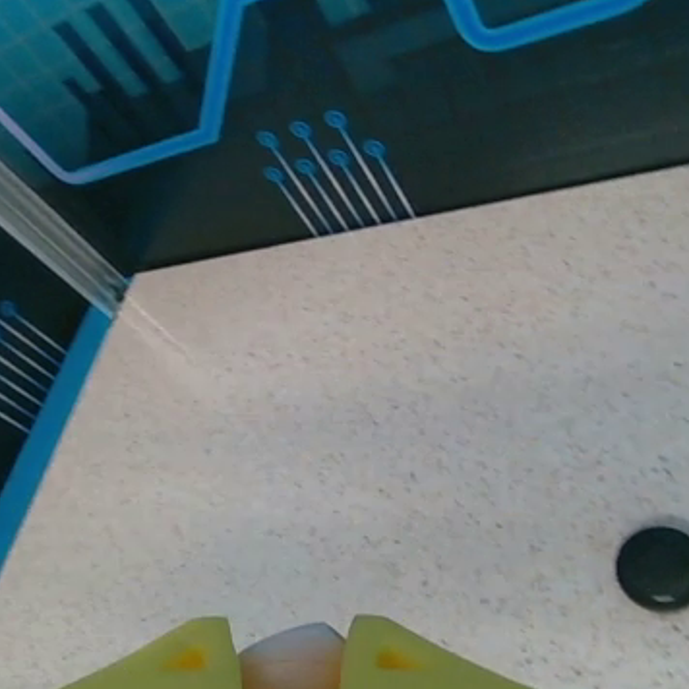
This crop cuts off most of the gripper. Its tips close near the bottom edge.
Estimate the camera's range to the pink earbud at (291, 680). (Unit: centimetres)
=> 8.9 cm
